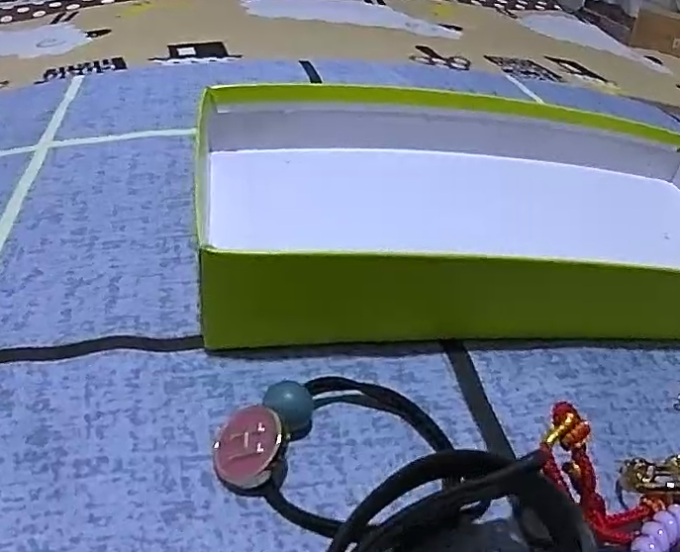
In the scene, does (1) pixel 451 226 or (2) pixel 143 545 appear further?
(1) pixel 451 226

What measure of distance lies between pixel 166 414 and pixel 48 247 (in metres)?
0.103

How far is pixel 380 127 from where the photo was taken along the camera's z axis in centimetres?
30.1

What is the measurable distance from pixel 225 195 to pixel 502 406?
145 mm

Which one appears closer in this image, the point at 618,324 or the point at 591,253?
the point at 618,324

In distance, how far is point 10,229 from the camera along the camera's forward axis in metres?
0.227

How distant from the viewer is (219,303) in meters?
0.166

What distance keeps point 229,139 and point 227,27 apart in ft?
2.002

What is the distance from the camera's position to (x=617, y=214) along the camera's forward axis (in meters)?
0.287

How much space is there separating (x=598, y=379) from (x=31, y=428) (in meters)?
0.170

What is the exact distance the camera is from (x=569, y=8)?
132.6 cm

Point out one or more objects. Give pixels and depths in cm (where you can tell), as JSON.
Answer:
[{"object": "pink disc", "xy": [247, 446], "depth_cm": 14.0}, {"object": "empty lime-green box", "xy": [514, 303], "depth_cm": 18.2}, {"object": "red-gold charm cord", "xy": [646, 485]}, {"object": "black cord hair tie", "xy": [409, 502]}]

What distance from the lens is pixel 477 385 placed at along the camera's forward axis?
0.574ft

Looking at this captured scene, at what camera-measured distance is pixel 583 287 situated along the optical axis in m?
0.182

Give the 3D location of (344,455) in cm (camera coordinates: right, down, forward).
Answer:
(0.1, 4.5, 14.9)

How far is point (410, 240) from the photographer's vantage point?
235 millimetres

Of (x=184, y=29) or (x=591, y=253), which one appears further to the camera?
(x=184, y=29)

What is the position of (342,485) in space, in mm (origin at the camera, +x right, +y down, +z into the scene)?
(1, 50, 141)
